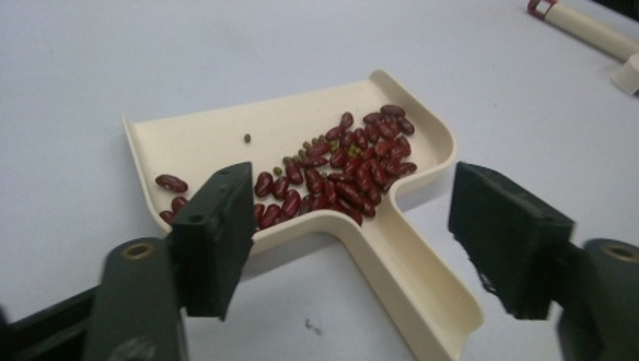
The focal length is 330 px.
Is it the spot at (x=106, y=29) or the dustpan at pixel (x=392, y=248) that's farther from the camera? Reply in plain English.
I'd go with the spot at (x=106, y=29).
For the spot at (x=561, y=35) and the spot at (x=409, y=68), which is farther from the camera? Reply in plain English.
the spot at (x=561, y=35)
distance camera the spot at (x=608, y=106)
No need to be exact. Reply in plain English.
That's 30 cm.
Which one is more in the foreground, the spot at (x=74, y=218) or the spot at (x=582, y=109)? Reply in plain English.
I'd say the spot at (x=74, y=218).
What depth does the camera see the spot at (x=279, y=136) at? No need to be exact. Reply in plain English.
It's about 20 cm away.
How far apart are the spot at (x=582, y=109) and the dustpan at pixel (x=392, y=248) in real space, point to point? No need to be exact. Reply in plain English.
Close to 26 cm.
